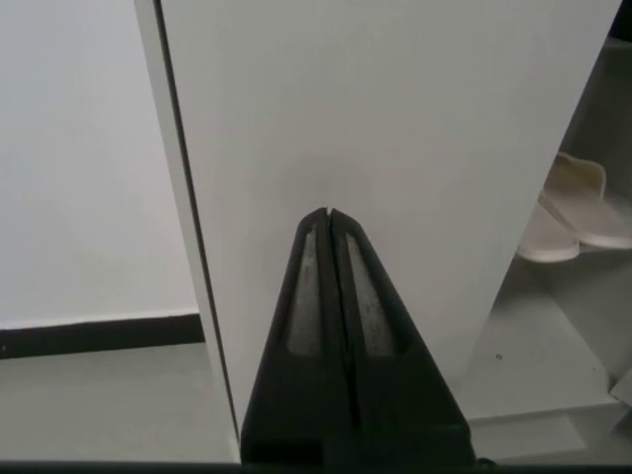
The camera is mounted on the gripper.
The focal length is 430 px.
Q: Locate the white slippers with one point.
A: (572, 217)
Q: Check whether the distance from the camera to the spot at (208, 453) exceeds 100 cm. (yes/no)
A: No
